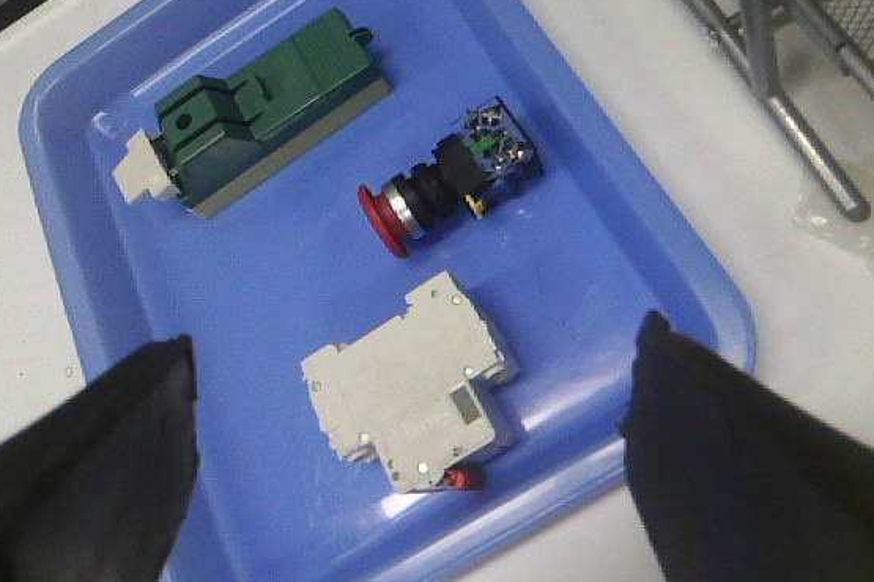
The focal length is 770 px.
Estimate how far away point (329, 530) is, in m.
0.327
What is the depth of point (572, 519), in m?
0.297
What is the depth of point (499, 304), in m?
0.333
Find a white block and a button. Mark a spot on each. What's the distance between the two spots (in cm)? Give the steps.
White block: pixel (410, 381), depth ~ 29.7 cm
Button: pixel (452, 173), depth ~ 32.3 cm
Difference in the image plane ~ 8.3 cm
Depth difference = 32.3 - 29.7 = 2.6 cm
Distance = sqrt(difference in the image plane**2 + depth difference**2) = sqrt(8.3**2 + 2.6**2) = 8.7 cm
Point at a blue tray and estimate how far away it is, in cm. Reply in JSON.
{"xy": [659, 244], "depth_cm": 29.2}
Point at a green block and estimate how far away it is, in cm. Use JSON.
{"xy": [262, 104], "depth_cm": 37.5}
